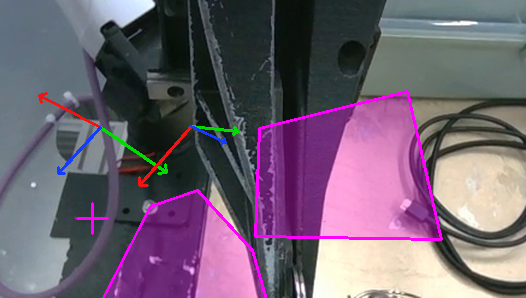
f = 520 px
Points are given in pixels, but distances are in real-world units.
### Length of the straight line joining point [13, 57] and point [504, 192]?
526 mm

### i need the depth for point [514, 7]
452 mm

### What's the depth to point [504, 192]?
499 mm

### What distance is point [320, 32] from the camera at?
139 mm

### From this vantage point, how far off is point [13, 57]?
587 mm

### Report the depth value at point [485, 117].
533 mm

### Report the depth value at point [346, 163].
519 mm

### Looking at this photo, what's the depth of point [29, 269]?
455 mm

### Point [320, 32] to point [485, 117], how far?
451 mm

